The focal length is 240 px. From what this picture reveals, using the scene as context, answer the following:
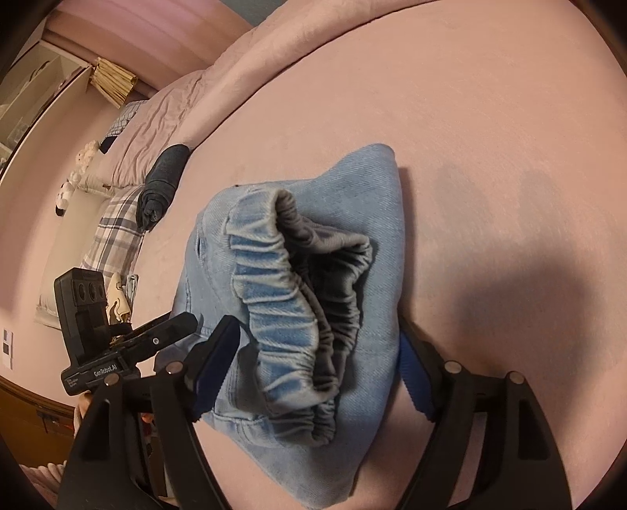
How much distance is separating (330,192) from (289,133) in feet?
0.539

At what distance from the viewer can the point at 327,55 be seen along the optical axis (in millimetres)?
287

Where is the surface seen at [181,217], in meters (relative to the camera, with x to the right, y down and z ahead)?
(-0.255, -0.075, 0.406)

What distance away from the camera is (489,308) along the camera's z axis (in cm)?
7.8

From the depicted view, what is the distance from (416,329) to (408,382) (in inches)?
0.96

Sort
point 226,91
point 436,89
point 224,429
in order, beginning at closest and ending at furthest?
point 224,429, point 436,89, point 226,91

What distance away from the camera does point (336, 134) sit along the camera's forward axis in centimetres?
18.7

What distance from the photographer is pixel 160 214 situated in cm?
53.3

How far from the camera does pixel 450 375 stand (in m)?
0.064

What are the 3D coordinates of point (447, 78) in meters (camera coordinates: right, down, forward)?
(0.104, -0.140, 0.129)

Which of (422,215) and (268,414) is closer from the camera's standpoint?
(268,414)

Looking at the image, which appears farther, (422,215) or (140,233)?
(140,233)

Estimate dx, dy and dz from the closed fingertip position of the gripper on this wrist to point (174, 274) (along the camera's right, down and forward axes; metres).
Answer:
(-0.209, -0.010, 0.187)

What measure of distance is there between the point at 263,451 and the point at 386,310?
0.100m

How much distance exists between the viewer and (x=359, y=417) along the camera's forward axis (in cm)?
8.7

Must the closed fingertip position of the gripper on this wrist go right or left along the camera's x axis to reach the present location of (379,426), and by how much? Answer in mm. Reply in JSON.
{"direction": "right", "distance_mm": 29}

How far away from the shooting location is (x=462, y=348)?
0.080 meters

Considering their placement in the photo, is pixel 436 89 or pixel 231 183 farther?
pixel 231 183

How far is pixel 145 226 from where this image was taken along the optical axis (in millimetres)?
591

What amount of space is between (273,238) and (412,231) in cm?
7.1

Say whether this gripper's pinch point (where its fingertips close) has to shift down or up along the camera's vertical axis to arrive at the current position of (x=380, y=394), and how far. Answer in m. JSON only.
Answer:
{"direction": "down", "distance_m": 0.022}

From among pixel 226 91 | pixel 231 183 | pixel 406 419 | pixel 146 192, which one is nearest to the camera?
pixel 406 419

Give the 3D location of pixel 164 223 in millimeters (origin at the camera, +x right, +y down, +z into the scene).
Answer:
(-370, -82, 507)

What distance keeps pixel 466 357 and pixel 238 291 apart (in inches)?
3.77

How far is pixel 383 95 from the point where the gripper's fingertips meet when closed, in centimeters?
18.9

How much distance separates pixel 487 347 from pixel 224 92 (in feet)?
2.016

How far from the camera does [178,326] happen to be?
0.514 ft
